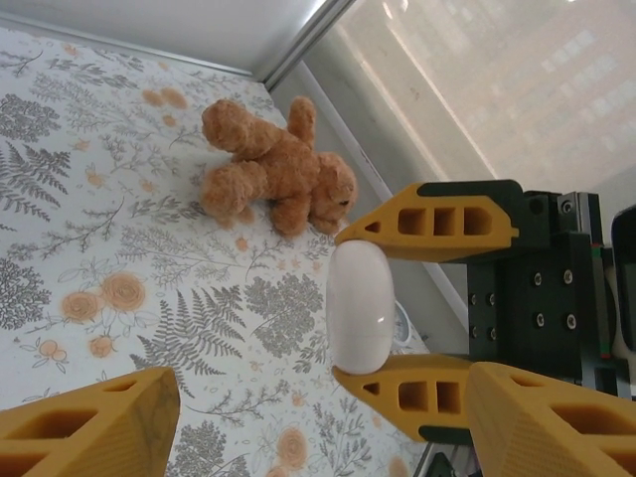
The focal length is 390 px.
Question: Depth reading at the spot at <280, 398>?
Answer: From the lens, the spot at <280, 398> is about 0.434 m away.

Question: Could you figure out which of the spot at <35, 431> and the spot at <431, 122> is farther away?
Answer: Comparing the spot at <35, 431> with the spot at <431, 122>, the object at greater depth is the spot at <431, 122>.

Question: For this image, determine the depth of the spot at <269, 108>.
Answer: The z-distance from the camera to the spot at <269, 108> is 0.771 m.

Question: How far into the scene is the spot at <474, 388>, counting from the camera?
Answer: The distance from the camera to the spot at <474, 388> is 0.089 m.

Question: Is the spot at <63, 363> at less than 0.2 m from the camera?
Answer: No.

